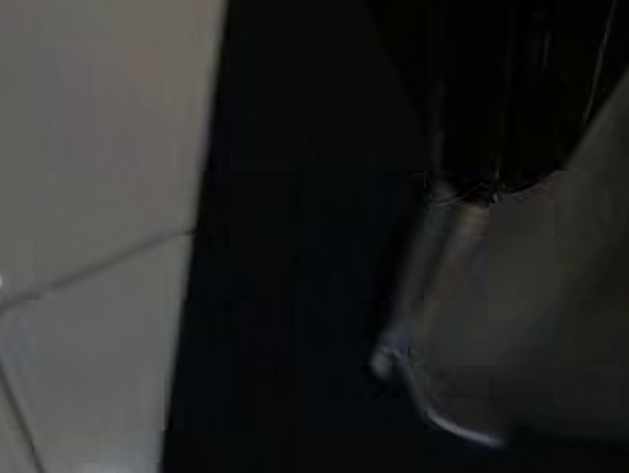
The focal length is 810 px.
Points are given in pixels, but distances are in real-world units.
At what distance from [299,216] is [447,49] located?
19.47 inches

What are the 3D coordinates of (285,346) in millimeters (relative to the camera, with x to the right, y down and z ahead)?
(-18, 75, 554)

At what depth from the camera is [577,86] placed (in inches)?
2.98

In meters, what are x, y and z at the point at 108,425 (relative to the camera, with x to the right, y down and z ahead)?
(-0.139, 0.130, 0.564)

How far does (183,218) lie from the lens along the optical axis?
0.587 m

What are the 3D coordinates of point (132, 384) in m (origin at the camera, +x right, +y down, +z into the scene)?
(-0.123, 0.103, 0.567)

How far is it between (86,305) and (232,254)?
4.34 inches

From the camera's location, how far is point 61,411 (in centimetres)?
57.1

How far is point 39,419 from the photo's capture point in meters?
0.570

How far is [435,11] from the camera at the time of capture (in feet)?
0.257

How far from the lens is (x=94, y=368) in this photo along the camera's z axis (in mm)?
575

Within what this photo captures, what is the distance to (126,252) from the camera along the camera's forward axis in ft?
1.939

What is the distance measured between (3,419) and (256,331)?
185 millimetres

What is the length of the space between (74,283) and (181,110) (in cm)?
14.6

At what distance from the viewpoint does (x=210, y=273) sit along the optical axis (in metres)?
0.572

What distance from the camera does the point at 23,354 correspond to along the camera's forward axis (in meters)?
0.583
